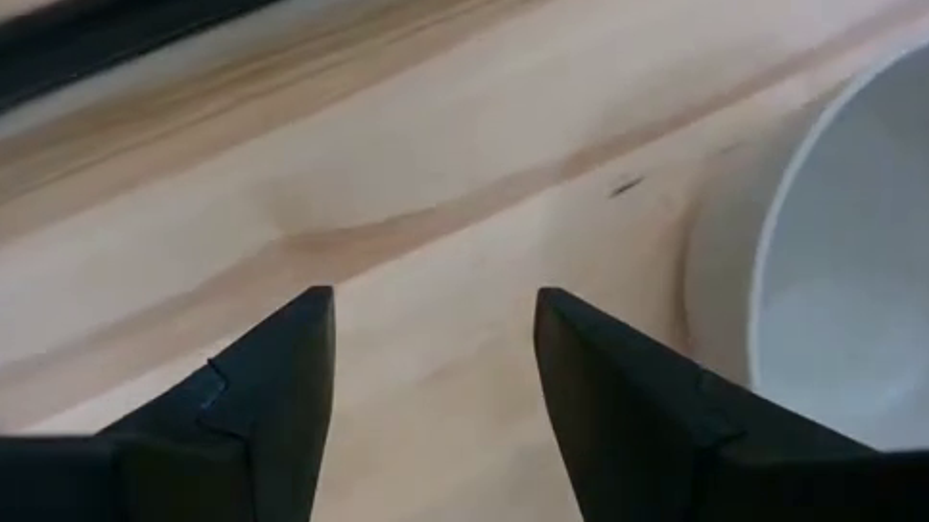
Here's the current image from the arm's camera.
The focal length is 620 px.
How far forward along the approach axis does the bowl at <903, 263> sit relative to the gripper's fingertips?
The bowl at <903, 263> is 0.134 m ahead.
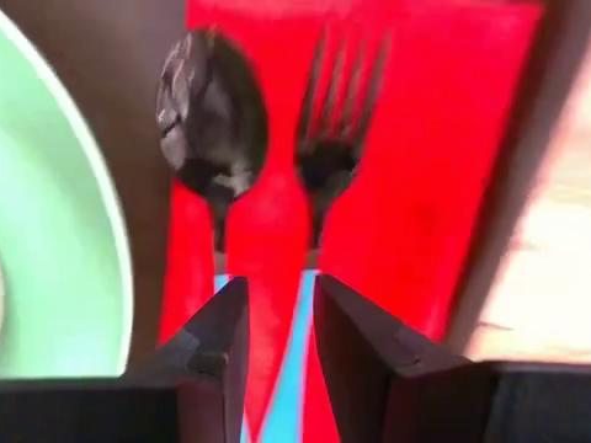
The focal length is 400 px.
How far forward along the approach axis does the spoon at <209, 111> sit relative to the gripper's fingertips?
The spoon at <209, 111> is 0.047 m ahead.
